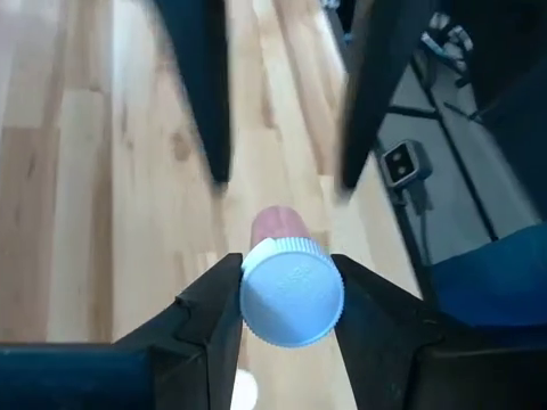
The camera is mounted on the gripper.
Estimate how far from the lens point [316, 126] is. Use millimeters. 463 millimeters
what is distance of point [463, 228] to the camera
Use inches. 72.8 inches
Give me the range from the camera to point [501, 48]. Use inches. 84.7 inches
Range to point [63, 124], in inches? 12.7 inches
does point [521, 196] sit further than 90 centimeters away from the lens yep
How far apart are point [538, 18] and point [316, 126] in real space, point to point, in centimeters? 217.5 centimeters
